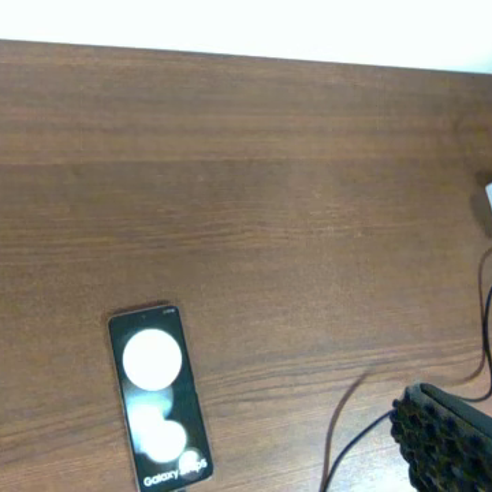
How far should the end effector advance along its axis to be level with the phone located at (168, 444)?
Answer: Approx. 216 mm.
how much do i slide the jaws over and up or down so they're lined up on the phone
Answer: 30 mm left, 272 mm down.
